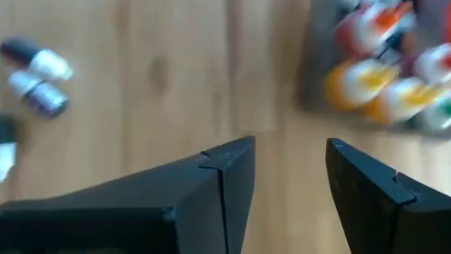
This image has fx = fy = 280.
width across the dark food coloring bottle at pixel column 46, row 100 (cm): 2
